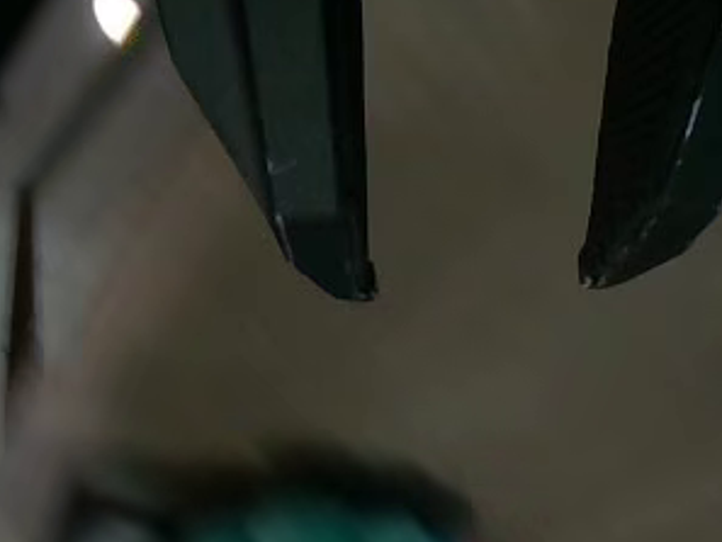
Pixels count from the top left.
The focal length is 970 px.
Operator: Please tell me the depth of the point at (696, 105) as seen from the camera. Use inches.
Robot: 3.0 inches
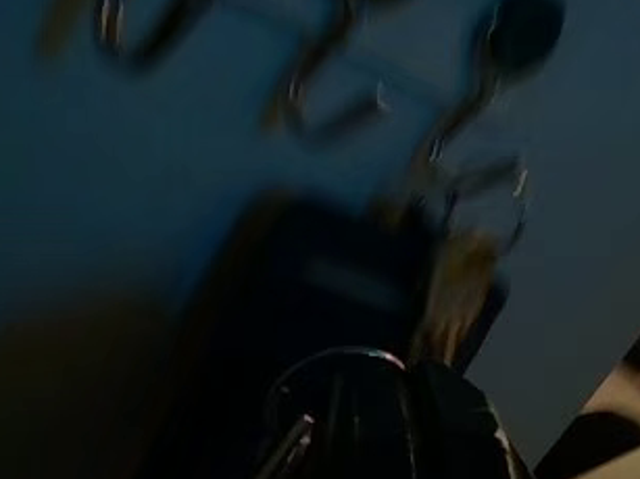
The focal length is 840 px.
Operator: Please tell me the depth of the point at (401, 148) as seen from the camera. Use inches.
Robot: 6.0 inches
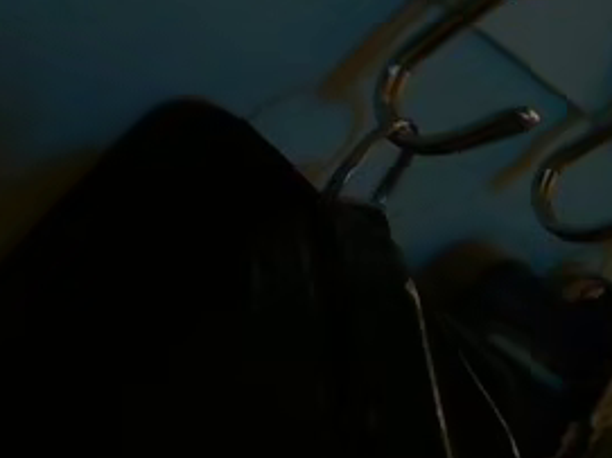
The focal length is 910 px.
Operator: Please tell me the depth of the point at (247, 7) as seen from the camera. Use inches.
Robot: 4.3 inches
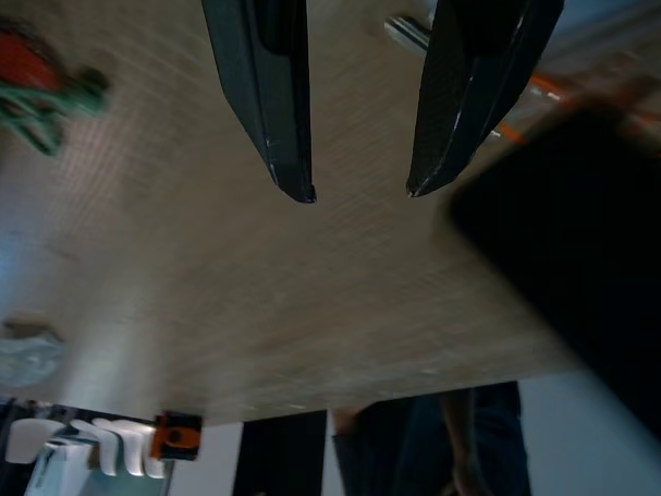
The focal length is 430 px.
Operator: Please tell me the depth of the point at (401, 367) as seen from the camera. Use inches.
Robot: 18.5 inches
